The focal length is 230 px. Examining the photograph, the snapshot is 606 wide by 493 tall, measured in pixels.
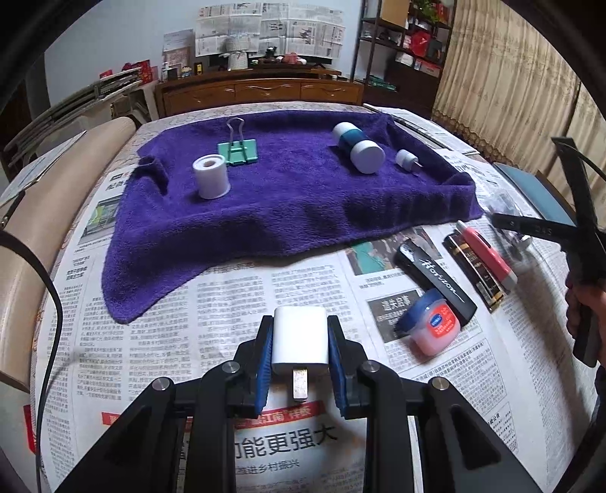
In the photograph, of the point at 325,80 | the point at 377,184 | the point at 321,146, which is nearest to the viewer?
the point at 377,184

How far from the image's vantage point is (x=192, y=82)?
131.5 centimetres

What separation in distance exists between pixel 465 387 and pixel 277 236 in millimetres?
161

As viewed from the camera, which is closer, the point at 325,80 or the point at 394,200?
the point at 394,200

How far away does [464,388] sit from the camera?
0.352ft

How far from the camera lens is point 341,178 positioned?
22.3 centimetres

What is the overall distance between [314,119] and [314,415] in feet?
1.104

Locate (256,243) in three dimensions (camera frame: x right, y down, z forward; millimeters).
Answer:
(-27, -13, 144)

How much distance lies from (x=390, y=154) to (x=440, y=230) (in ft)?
0.478

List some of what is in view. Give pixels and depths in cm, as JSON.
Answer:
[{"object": "white roll", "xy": [210, 178], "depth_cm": 17.5}, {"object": "newspaper", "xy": [227, 303], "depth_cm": 13.6}, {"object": "pink utility knife", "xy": [486, 251], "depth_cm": 16.9}, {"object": "dark Grand Reserve box", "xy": [475, 273], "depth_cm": 15.7}, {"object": "white plug adapter", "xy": [300, 339], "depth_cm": 9.6}, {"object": "black Horizon case", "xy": [435, 276], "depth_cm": 14.8}]

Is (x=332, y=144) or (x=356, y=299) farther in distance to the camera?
(x=332, y=144)

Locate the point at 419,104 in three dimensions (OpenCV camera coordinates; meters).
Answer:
(1.384, -1.835, 1.958)

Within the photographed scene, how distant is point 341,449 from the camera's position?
0.089 m

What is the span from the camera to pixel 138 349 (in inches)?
4.35

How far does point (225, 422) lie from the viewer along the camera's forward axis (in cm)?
5.0

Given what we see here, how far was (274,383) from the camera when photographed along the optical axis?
0.360 ft

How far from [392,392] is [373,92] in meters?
2.559

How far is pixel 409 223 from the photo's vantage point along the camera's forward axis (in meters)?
0.185
